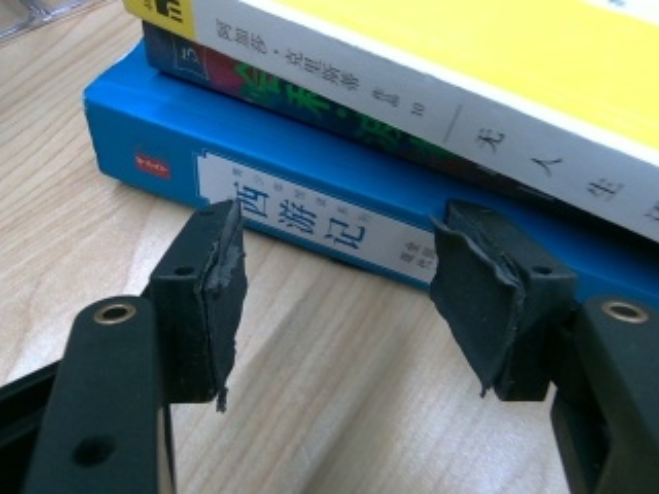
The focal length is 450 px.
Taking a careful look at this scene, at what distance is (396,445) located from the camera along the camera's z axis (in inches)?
4.25

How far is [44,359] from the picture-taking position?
0.111 m

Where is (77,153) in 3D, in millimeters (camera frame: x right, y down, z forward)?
(-86, -32, 147)

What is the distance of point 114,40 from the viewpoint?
0.179 metres

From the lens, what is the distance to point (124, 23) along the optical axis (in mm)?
185

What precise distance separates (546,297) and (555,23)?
0.059 meters

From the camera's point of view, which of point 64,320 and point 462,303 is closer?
point 462,303

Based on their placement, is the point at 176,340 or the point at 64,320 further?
the point at 64,320

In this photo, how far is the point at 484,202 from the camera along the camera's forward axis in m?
0.104

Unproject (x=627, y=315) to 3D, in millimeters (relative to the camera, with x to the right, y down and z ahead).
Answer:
(44, 10, 68)

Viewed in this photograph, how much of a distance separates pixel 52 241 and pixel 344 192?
0.292 ft

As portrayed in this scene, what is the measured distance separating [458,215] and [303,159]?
0.041 m

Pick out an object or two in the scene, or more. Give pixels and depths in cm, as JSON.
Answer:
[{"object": "yellow book", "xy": [513, 93], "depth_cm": 8.1}, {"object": "blue book", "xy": [309, 206], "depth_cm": 11.6}]

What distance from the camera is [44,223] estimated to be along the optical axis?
5.18 inches

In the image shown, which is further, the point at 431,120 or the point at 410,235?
the point at 410,235

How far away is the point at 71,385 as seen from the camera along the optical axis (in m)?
0.055

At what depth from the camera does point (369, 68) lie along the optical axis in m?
0.085

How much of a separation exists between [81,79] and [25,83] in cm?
2.0
